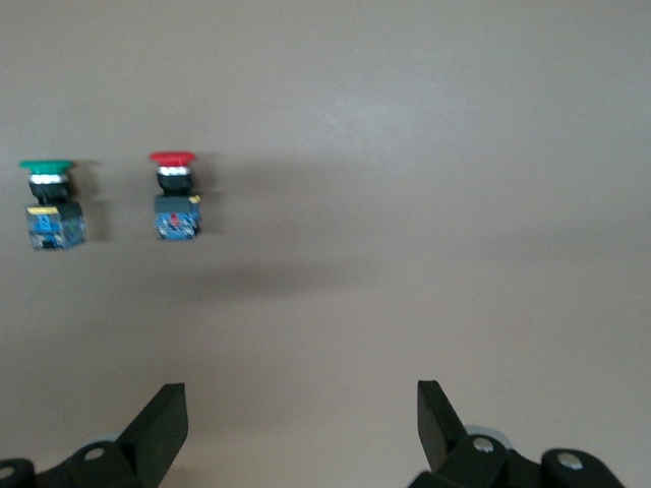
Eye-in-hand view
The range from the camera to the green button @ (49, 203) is 34.3 cm.
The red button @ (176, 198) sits 35.1 cm from the camera.
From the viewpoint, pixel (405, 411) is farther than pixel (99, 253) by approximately 6.2 cm.
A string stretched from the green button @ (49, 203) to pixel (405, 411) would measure 41.6 cm.
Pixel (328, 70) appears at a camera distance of 35.8 cm.
